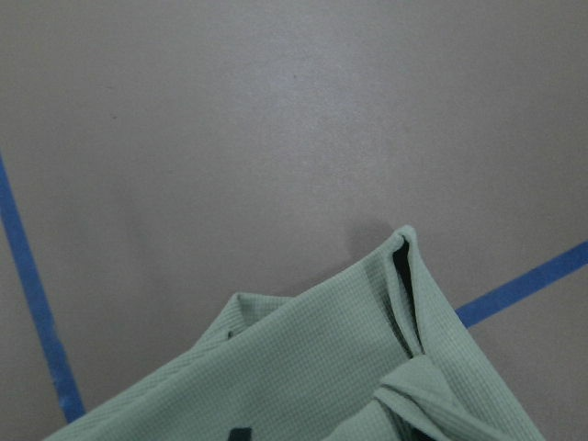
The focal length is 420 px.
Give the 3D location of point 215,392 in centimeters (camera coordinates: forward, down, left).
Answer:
(19.7, 8.0, 3.7)

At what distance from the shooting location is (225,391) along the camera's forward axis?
0.648ft

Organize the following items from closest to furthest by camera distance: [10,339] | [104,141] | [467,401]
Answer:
[467,401]
[10,339]
[104,141]

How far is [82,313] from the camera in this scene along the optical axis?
21.6 centimetres

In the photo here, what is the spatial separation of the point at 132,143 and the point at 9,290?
0.10m

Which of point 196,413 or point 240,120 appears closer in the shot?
point 196,413

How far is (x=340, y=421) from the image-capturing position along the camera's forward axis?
0.19m

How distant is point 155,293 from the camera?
0.702 ft

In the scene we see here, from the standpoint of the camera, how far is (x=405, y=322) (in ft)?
0.67

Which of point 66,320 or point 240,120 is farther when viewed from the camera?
point 240,120

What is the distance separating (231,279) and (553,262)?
158 mm

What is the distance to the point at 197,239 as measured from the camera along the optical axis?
0.22 meters

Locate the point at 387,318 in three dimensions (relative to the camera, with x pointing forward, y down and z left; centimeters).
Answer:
(20.9, 4.9, -4.5)

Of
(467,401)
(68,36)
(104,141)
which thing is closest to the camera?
(467,401)

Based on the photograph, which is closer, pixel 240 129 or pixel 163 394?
pixel 163 394

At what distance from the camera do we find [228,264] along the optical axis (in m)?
0.21

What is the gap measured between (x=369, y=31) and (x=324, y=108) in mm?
59

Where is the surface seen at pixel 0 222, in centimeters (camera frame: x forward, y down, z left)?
(23.5, 0.2, 16.3)

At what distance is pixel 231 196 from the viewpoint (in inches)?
8.92

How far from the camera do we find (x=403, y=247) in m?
0.21

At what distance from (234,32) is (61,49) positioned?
0.362ft

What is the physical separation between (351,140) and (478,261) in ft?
0.30

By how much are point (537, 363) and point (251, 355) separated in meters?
0.13
